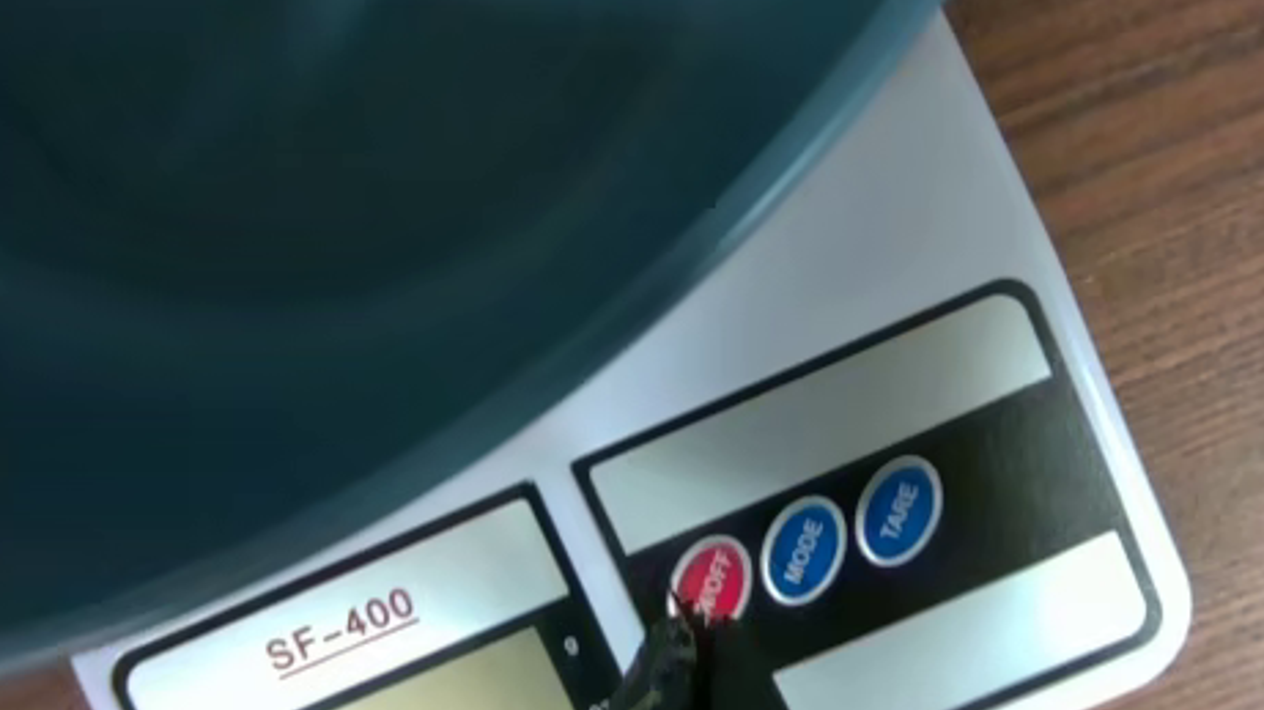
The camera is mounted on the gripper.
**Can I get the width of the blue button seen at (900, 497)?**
0.4 inches

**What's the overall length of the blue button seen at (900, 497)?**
About 0.6 inches.

